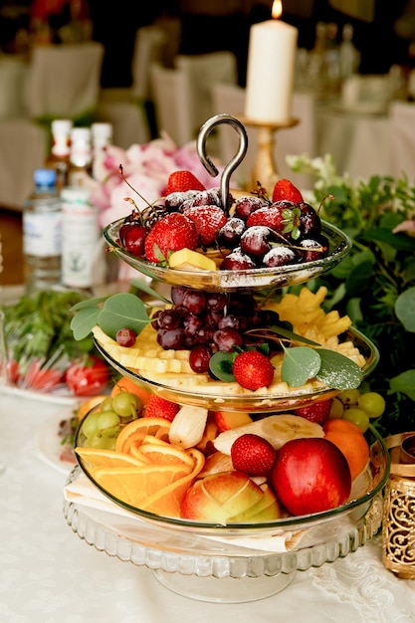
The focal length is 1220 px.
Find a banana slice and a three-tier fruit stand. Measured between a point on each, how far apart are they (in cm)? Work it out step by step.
Banana slice: at (271, 431), depth ≈ 115.3 cm
Three-tier fruit stand: at (236, 545), depth ≈ 108.1 cm
Offset in the image plane ≈ 10.1 cm
Depth offset = 115.3 − 108.1 = 7.2 cm
Distance = √(offset in the image plane² + depth offset²) = √(10.1² + 7.2²) = 12.4 cm
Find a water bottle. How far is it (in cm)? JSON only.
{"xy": [42, 233], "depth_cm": 169.8}
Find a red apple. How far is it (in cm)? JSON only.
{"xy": [229, 500], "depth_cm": 108.5}
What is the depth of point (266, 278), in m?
1.06
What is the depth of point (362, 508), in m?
1.12
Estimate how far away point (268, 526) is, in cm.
107.4
